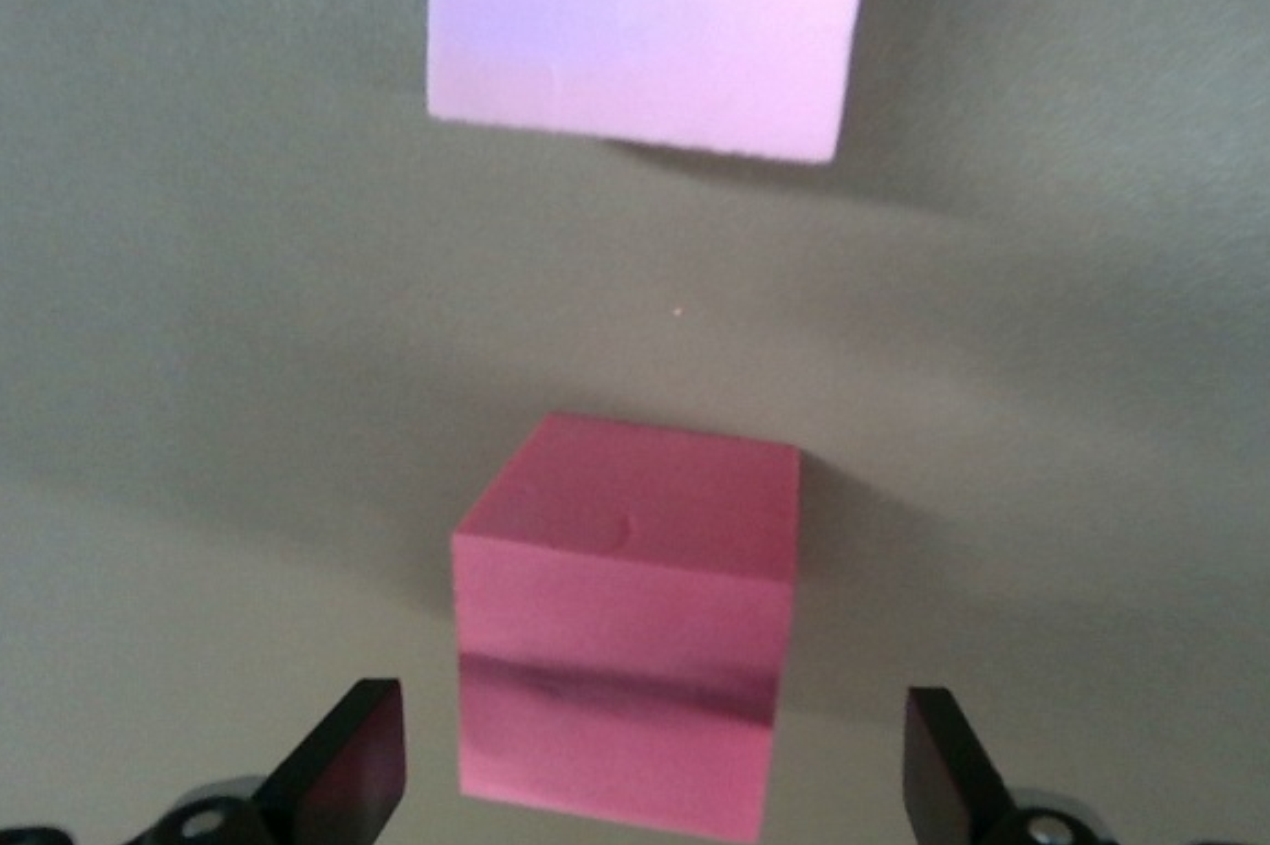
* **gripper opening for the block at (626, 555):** 6 cm
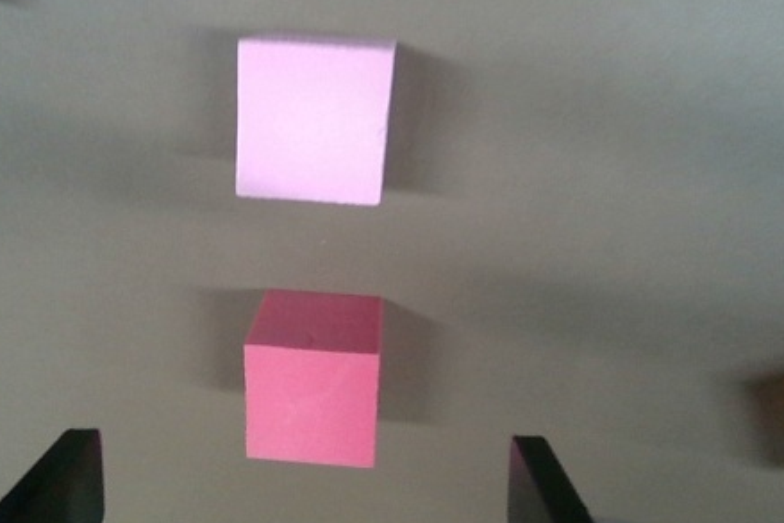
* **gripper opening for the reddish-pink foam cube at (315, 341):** 6 cm
